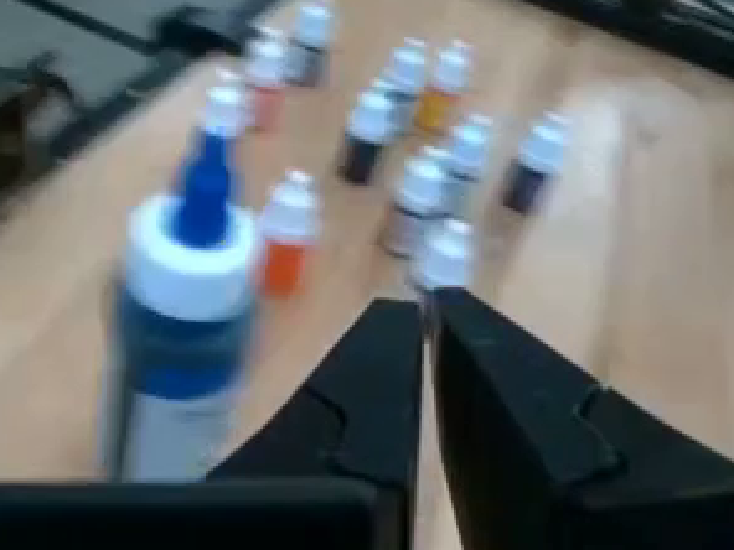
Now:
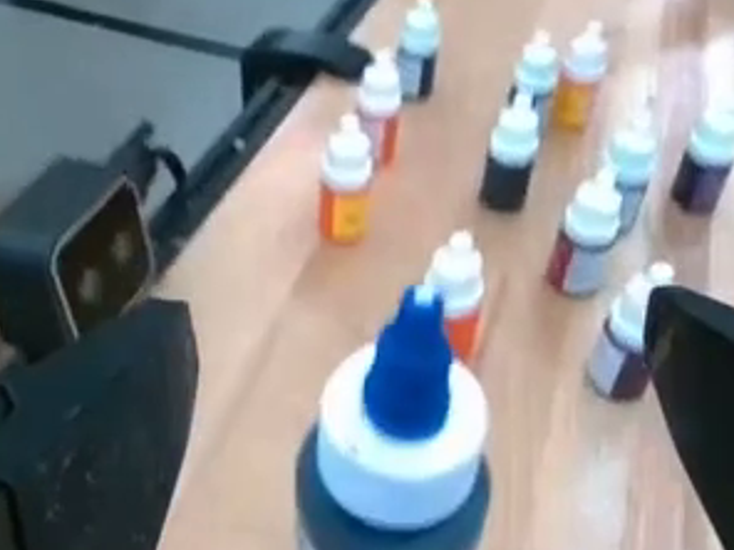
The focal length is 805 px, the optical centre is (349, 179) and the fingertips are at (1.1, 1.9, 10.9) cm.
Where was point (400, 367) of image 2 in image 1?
[192, 188]
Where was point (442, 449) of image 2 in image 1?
[216, 260]
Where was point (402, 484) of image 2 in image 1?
[181, 277]
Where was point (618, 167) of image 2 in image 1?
[451, 155]
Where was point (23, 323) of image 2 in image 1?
out of view
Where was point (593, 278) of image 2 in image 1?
[412, 242]
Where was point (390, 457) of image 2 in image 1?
[175, 257]
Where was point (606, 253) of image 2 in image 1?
[425, 222]
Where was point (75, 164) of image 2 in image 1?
out of view
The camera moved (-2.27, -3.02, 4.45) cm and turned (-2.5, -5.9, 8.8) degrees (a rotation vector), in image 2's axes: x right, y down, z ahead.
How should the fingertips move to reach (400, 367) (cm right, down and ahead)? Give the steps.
Match in image 1: (192, 188)
Lens distortion: small
Corrected for the turn = (192, 188) rotated by (2.5, 5.9, -8.8) degrees = (277, 170)
Disparity in y = 170 - 367 = -197 px
Pixels from centre = 170 - 179 = -9 px
Depth = (focal length × move down - pixels from centre × move ahead) / disparity = (805 × (-3.02) - (-9) × 4.45) / (-197) = (-2431.1 - (-40.05)) / (-197) = -2391.05 / (-197) = 12.1 cm
Right of the camera = (x - centre x) × depth / focal length = (400 - 349) × 12.1 / 805 = 0.8 cm
Down from the camera = (y - centre y) × depth / focal length = (367 - 179) × 12.1 / 805 = 2.8 cm
Offset = (right, down, depth) - fingertips = (0.8, 2.8, 12.1) - (1.1, 1.9, 10.9) = (-0.3, 0.9, 1.2) cm
Between the fingers? maybe
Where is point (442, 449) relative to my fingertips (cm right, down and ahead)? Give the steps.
Match in image 1: (216, 260)
Lens distortion: small
Corrected for the turn = (216, 260) rotated by (2.5, 5.9, -8.8) degrees = (311, 237)
Disparity in y = 237 - 449 = -212 px
Pixels from centre = 237 - 179 = 58 px
Depth = (focal length × move down - pixels from centre × move ahead) / disparity = (805 × (-3.02) - 58 × 4.45) / (-212) = (-2431.1 - 258.1) / (-212) = -2689.2 / (-212) = 12.7 cm
Right of the camera = (x - centre x) × depth / focal length = (442 - 349) × 12.7 / 805 = 1.5 cm
Down from the camera = (y - centre y) × depth / focal length = (449 - 179) × 12.7 / 805 = 4.3 cm
Offset = (right, down, depth) - fingertips = (1.5, 4.3, 12.7) - (1.1, 1.9, 10.9) = (0.4, 2.4, 1.8) cm
Between the fingers? no
